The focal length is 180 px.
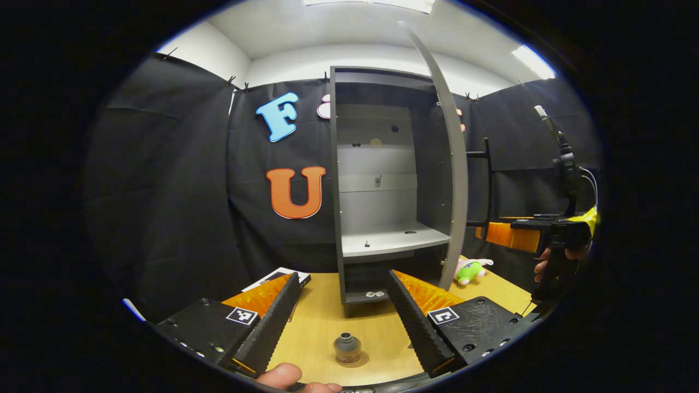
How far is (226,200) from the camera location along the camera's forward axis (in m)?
0.786

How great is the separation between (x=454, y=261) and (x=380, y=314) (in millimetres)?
347

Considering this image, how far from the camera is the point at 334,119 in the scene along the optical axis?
39.7 centimetres

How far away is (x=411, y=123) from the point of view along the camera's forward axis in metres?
0.715

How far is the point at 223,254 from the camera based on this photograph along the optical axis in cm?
71.8

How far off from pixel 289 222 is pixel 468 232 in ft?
3.859

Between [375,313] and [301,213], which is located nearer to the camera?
[375,313]

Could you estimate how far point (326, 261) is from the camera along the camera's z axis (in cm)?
88.6

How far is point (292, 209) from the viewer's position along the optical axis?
0.868m

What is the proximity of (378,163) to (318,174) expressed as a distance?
0.323 m

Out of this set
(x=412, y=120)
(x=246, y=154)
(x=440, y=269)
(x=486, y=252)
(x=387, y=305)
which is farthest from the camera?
(x=486, y=252)

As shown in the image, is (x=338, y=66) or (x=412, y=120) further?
(x=412, y=120)

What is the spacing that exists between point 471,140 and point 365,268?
1.209m

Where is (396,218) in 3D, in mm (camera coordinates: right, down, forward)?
(218, 97, 728)

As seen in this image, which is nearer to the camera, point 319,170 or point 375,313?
point 375,313

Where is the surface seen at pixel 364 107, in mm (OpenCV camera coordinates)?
(86, -471, 695)

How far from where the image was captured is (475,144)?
0.982 meters

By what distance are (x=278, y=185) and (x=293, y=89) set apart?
0.689 meters

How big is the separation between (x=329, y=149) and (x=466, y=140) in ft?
3.216

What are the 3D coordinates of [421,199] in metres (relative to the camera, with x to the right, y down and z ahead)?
(0.319, 0.006, 0.691)

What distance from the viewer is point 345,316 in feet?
1.689

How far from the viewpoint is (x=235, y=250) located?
80.8 cm

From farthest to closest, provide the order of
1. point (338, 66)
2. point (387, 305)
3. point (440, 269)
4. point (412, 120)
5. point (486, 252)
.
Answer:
1. point (486, 252)
2. point (412, 120)
3. point (387, 305)
4. point (440, 269)
5. point (338, 66)
